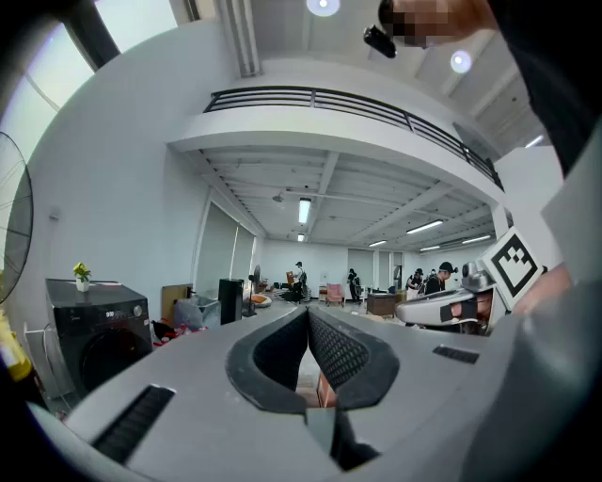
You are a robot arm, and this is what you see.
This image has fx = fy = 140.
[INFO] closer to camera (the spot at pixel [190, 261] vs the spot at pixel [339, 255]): the spot at pixel [190, 261]
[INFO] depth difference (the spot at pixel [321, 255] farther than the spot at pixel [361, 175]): 12.2 feet
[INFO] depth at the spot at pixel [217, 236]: 9.7 feet
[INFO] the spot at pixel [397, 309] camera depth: 0.5 feet
